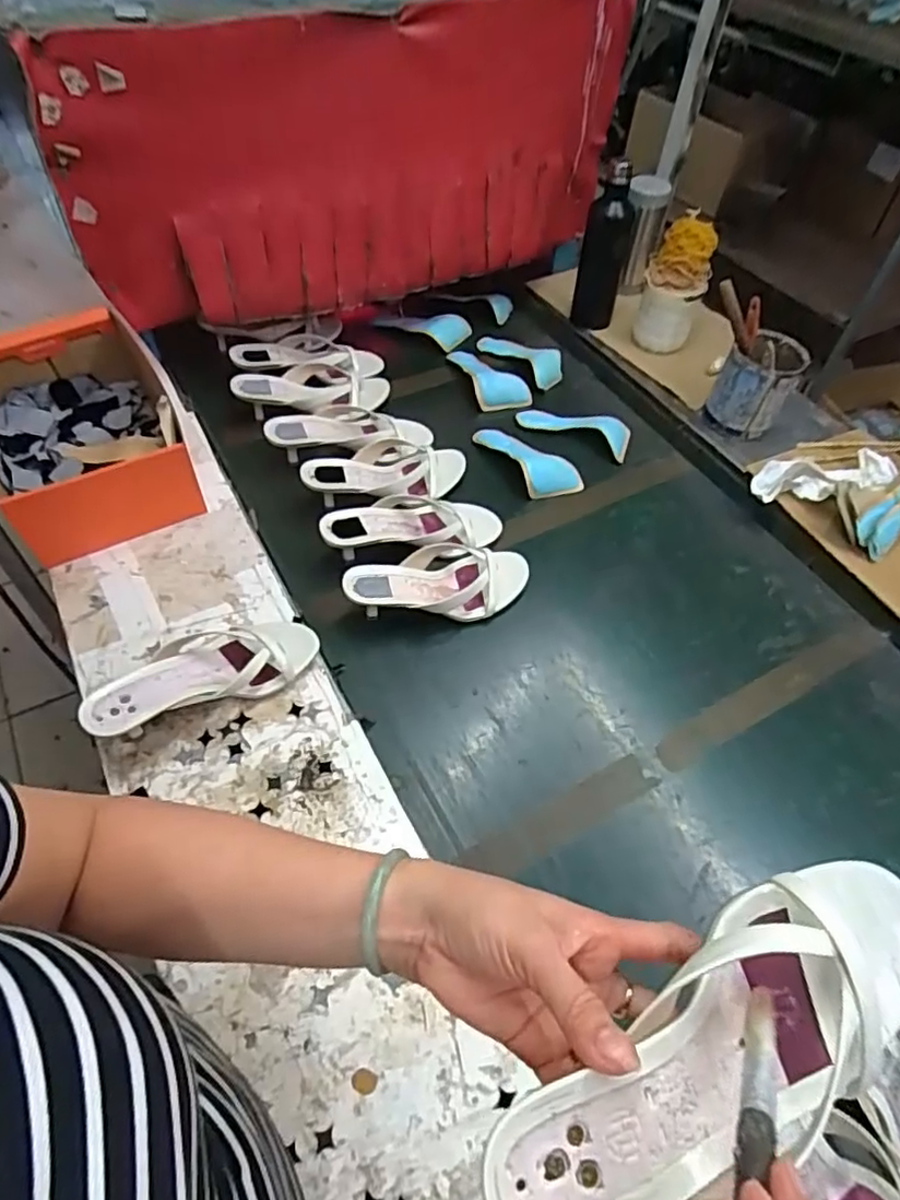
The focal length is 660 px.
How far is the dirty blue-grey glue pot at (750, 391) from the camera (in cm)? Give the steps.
Edge pixels: (783, 334), (728, 433)
Real span ≈ 16.2 cm
Apparent span = √((783 − 728)² + (433 − 334)²) = 113 px
Distance from the camera = focal length × real span / apparent span = 660 × 16.2 / 113 = 94.6 cm
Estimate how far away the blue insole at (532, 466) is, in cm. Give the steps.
Edge pixels: (472, 440), (583, 489)
Real span ≈ 17.2 cm
Apparent span = √((583 − 472)² + (489 − 440)²) = 121 px
Distance from the camera = focal length × real span / apparent span = 660 × 17.2 / 121 = 93.8 cm
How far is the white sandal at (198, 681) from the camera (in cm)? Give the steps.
Edge pixels: (79, 705), (319, 642)
Real span ≈ 24.4 cm
Apparent span = √((319 − 79)² + (705 − 642)²) = 248 px
Distance from the camera = focal length × real span / apparent span = 660 × 24.4 / 248 = 64.9 cm
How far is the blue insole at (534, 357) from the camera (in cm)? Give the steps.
Edge pixels: (476, 350), (562, 365)
Real span ≈ 14.5 cm
Apparent span = √((562 − 476)² + (365 − 350)²) = 87 px
Distance from the camera = focal length × real span / apparent span = 660 × 14.5 / 87 = 110.0 cm
